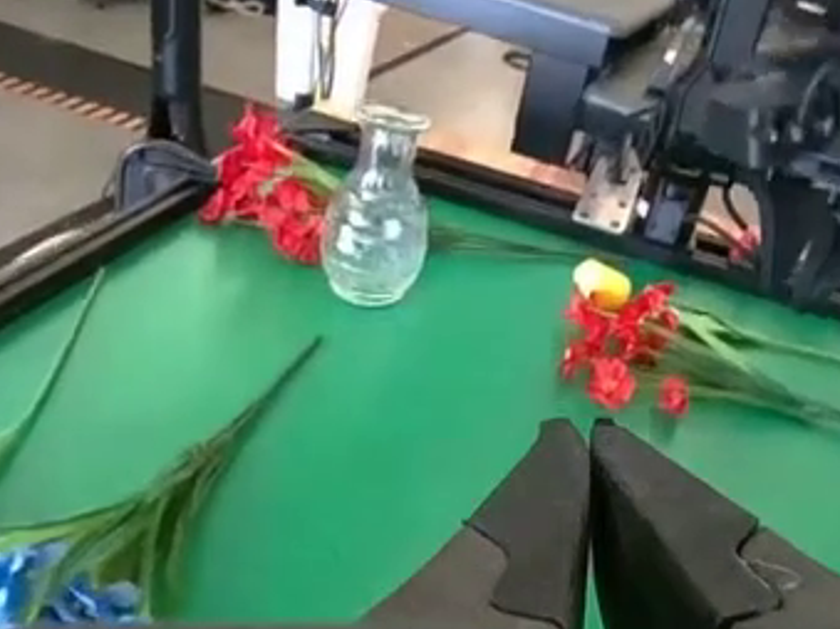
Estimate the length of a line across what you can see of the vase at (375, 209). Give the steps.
Physical size ≈ 13.9 cm
Edges: (375, 105), (375, 305)
Size in the image = 305 - 105 = 200 px
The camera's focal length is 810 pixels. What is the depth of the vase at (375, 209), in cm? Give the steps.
Depth = focal length * physical size / size in the image = 810 * 13.9 / 200 = 56.3 cm
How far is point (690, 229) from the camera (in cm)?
73.4
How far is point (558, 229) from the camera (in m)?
0.744
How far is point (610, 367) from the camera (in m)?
0.545
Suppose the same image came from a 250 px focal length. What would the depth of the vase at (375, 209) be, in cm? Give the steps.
Depth = focal length * physical size / size in the image = 250 * 13.9 / 200 = 17.4 cm
